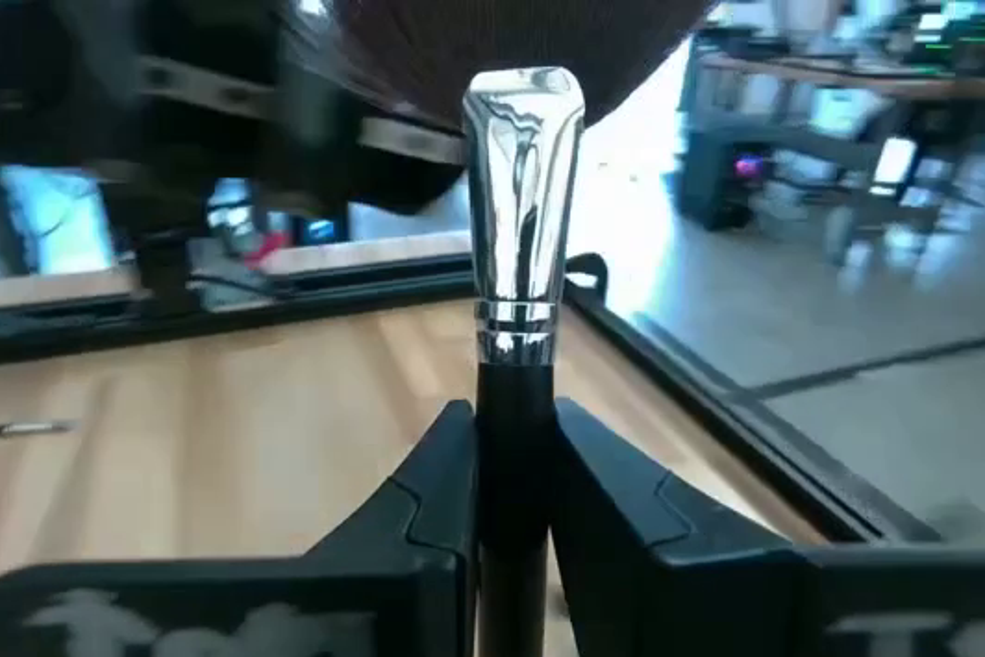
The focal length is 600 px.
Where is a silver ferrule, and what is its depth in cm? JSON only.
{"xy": [523, 102], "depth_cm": 8.0}
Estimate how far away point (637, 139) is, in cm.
420.8
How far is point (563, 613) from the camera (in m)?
0.305
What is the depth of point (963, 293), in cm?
265.4
